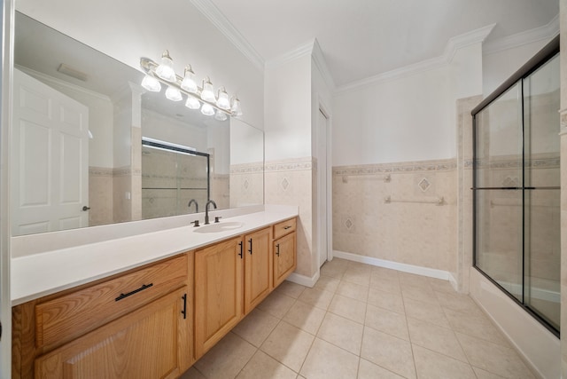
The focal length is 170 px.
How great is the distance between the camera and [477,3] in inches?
58.3

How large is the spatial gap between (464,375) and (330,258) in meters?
1.60

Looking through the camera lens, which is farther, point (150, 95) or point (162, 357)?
point (150, 95)

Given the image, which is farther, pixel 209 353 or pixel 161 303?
pixel 209 353

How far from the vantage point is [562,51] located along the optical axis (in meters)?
0.76

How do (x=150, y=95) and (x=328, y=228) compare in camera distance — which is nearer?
(x=150, y=95)

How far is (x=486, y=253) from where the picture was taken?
168 cm

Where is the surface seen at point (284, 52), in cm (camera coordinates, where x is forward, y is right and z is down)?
(198, 2, -154)

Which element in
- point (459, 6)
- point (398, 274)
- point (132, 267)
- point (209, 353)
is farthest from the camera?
point (398, 274)

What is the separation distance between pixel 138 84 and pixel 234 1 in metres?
1.07

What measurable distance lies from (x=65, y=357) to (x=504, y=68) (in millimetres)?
3769

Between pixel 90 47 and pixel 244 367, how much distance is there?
80.4 inches

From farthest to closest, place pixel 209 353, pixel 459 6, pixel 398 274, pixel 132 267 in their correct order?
pixel 398 274, pixel 459 6, pixel 209 353, pixel 132 267

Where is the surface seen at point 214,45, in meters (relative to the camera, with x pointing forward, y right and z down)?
(1.62, -0.63, -1.33)

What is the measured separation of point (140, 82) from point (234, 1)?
1.05 meters

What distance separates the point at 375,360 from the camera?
110cm

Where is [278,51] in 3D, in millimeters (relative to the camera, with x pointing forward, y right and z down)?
(1971, -55, -1548)

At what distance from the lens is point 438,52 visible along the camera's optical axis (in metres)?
2.00

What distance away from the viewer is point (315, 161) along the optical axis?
2006mm

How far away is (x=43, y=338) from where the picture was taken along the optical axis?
53 centimetres

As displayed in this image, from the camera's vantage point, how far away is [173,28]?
131cm

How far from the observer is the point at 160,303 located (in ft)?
2.55

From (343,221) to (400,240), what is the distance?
0.74 m
